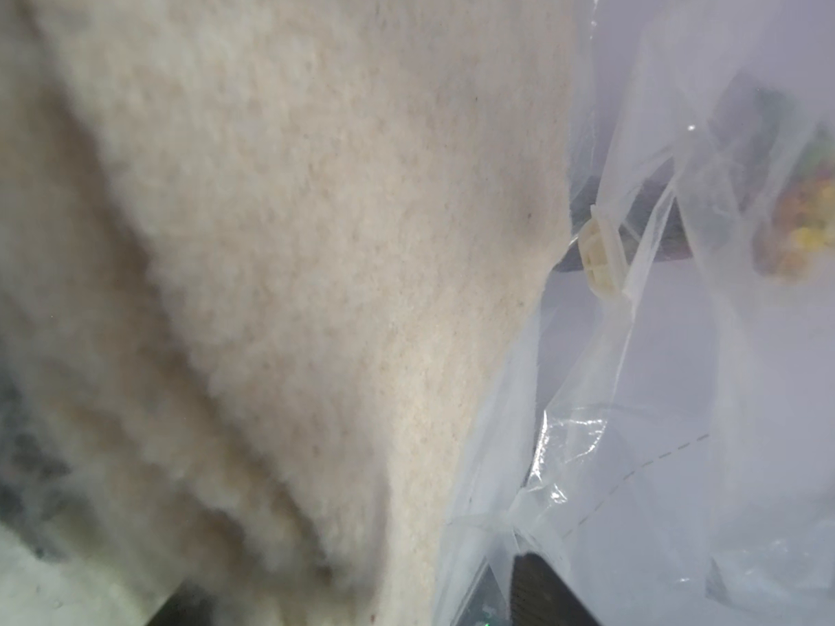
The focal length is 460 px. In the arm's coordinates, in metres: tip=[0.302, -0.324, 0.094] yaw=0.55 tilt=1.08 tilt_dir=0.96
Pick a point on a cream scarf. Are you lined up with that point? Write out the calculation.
Cream scarf: pixel (302, 196)
Where the gripper would land if lowered vertically: (318, 553)
Error right in the picture ≈ -0.009 m
Error up in the picture ≈ 0.073 m
Picture right, in the arm's axes = (cos(yaw), sin(yaw)) = (cos(0.55), sin(0.55)) = (0.853, 0.523)
Picture up, in the arm's axes = (-sin(yaw), cos(yaw)) = (-0.523, 0.853)
Move = error right × picture right + error up × picture up = -0.009 × (0.853, 0.523) + 0.073 × (-0.523, 0.853) = (-0.046, 0.058) m
Goal = tip + move = (0.302, -0.324) + (-0.046, 0.058) = (0.256, -0.266) m
Distance to move = √((-0.046)² + 0.058²) = 0.074 m
Lined up (within 0.02 m)? 0.074 ≥ 0.02, so no
